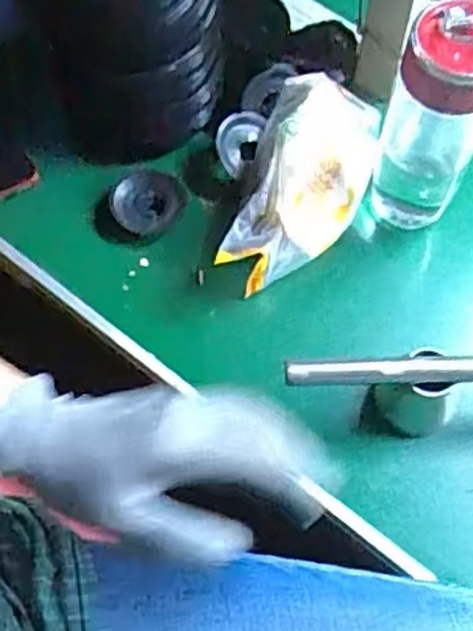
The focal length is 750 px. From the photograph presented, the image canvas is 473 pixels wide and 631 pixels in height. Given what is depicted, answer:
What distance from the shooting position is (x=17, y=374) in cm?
41.6

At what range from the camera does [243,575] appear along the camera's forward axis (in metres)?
0.432

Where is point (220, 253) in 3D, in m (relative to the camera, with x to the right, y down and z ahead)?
(-0.011, -0.044, 0.565)

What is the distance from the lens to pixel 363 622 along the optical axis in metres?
0.402

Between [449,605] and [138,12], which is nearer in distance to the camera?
[449,605]

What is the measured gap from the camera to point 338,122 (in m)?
0.658

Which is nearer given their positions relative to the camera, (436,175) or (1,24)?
(436,175)

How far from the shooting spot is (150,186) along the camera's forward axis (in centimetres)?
64.2

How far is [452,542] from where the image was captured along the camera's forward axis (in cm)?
52.6

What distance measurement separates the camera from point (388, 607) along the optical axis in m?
0.408

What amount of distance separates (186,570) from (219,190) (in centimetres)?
33.0

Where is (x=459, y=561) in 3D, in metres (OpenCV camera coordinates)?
(0.161, 0.177, 0.521)

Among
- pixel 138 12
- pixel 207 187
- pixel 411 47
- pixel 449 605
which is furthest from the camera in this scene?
pixel 207 187

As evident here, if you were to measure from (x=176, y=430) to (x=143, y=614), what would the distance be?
127mm

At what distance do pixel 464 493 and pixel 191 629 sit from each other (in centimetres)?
23.7

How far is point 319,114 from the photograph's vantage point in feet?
2.098

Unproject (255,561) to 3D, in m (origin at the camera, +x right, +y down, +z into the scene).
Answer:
(0.011, 0.149, 0.443)

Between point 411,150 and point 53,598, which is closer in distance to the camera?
point 53,598

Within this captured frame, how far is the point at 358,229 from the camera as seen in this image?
2.159 ft

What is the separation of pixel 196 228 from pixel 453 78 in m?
0.223

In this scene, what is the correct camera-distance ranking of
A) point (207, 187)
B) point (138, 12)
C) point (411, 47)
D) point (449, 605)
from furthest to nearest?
point (207, 187) → point (138, 12) → point (411, 47) → point (449, 605)

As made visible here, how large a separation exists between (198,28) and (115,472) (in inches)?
14.34
